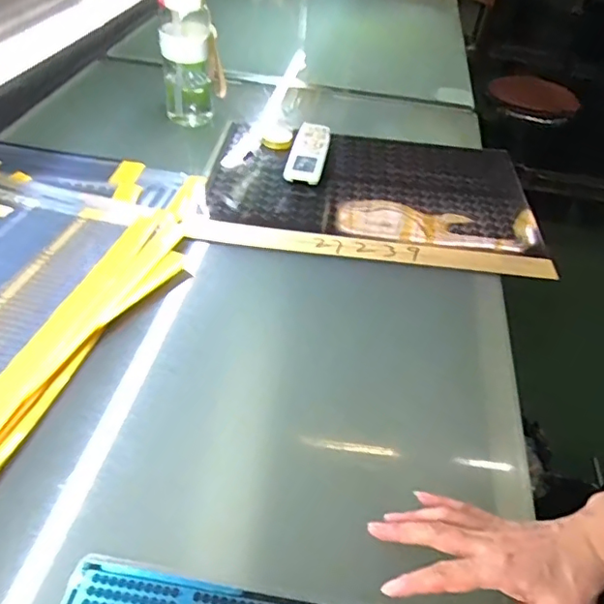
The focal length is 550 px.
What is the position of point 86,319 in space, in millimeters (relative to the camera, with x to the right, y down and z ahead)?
(-226, 19, 582)

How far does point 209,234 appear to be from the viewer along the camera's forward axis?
29.33 inches

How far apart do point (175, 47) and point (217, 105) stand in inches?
5.27

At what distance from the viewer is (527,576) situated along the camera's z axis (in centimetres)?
38.0

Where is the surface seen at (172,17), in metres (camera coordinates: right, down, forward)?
(-0.206, -0.454, 0.885)

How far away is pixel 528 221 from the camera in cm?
83.7

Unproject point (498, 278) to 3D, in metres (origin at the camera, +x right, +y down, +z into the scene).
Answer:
(0.257, -0.031, 0.727)

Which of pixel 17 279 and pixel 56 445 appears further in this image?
pixel 17 279

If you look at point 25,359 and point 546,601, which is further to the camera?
point 25,359

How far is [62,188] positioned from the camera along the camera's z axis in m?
0.791

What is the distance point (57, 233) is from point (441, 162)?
62.0 centimetres

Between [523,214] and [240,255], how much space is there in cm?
44.7

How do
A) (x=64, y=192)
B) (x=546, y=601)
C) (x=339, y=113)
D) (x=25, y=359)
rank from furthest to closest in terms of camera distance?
(x=339, y=113) → (x=64, y=192) → (x=25, y=359) → (x=546, y=601)

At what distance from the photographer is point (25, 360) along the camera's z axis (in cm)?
54.1

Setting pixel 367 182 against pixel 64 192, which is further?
pixel 367 182

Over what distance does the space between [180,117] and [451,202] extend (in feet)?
1.665

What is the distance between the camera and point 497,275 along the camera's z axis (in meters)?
0.732

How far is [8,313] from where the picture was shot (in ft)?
1.936

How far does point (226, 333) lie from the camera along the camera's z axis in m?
0.653

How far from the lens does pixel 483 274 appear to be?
0.726m

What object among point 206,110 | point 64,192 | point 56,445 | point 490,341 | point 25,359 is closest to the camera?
point 56,445

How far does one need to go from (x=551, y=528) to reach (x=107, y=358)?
0.429 meters

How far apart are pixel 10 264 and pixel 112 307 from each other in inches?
6.14
